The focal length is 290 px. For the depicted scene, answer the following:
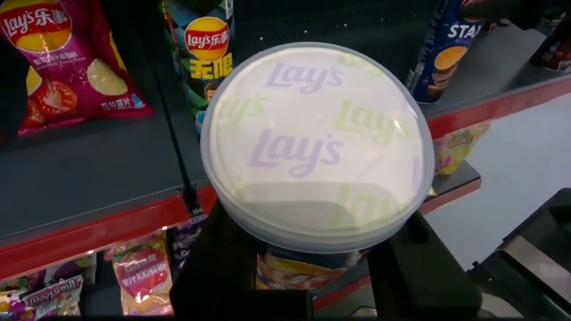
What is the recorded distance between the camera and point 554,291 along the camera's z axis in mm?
422

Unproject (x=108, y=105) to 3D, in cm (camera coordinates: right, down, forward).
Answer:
(-24.9, -8.3, 39.7)

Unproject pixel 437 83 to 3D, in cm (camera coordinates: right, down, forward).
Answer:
(23.2, -12.8, 45.0)

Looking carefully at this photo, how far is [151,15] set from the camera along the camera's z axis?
1.563ft

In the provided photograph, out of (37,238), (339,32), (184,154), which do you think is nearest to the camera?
(37,238)

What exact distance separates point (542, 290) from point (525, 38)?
1.826 ft

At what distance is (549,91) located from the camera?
0.579m

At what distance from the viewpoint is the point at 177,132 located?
40.6 centimetres

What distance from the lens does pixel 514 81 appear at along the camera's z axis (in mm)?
537

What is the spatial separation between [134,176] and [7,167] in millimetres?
156

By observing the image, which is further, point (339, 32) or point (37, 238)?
point (339, 32)

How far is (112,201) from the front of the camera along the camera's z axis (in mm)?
328

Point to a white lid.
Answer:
[317,143]

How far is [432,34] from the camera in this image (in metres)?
0.416

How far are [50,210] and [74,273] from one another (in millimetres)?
435

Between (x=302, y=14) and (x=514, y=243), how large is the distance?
54.8cm

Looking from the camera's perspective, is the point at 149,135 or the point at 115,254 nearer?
the point at 149,135

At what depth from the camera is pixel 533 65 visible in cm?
58.4
